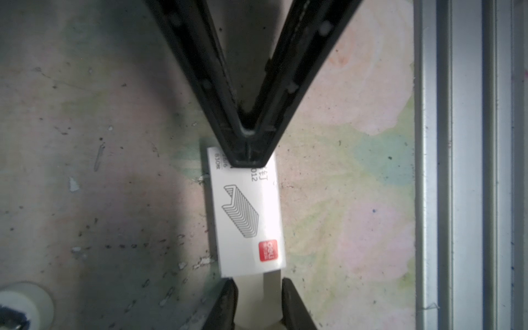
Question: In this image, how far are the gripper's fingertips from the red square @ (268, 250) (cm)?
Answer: 2.6 centimetres.

